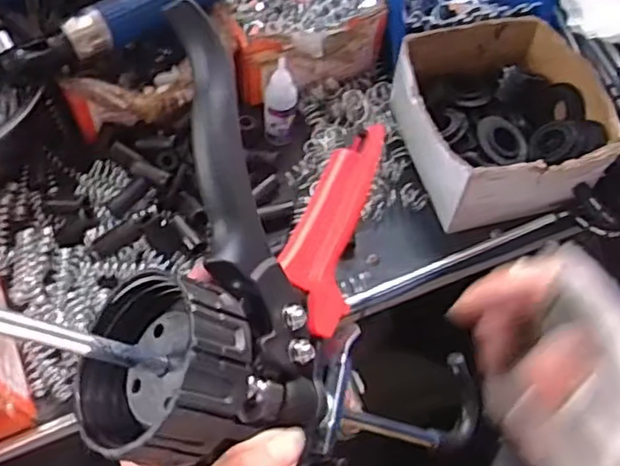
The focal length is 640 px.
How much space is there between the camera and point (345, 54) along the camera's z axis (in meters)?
0.524

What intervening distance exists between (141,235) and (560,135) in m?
0.323

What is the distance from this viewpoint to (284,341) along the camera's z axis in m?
0.279

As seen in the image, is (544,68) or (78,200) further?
(544,68)

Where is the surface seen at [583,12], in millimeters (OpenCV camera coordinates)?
(210, -169, 495)

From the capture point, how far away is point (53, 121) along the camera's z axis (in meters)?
0.512

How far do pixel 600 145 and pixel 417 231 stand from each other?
146 millimetres

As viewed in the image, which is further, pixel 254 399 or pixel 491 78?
pixel 491 78

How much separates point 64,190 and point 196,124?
254mm

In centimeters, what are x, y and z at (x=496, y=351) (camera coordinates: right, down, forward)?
(8.0, 5.0, 27.7)

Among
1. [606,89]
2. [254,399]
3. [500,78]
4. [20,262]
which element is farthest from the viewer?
[500,78]

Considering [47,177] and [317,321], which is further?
[47,177]

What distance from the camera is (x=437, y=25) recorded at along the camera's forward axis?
21.27 inches

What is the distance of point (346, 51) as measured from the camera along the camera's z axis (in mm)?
522

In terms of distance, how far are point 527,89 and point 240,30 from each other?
0.247m

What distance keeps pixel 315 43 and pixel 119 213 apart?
206 millimetres

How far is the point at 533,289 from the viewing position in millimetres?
246

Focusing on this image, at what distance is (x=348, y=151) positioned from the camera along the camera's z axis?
1.142 feet

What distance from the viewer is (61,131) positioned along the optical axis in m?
0.512

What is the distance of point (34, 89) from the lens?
0.460 metres

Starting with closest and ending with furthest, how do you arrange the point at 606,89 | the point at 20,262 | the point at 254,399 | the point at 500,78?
the point at 254,399 < the point at 20,262 < the point at 606,89 < the point at 500,78

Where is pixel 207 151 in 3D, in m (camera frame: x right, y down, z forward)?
(-0.044, -0.035, 0.272)
